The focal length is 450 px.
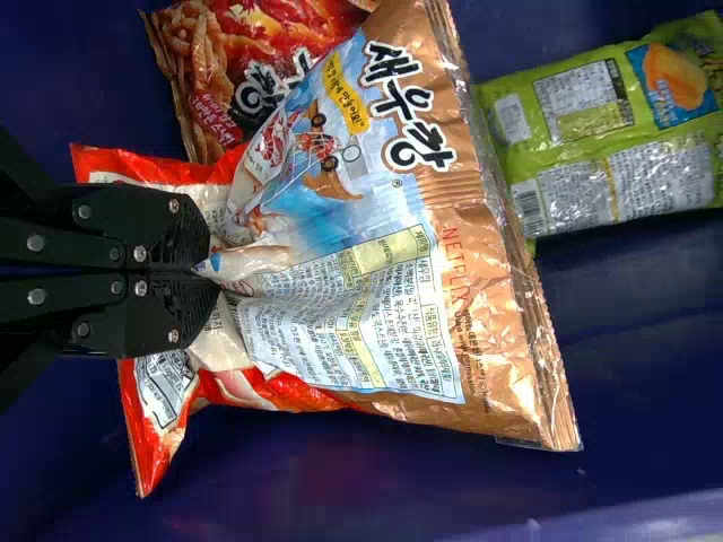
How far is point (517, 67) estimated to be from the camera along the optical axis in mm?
235

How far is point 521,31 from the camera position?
0.769 feet
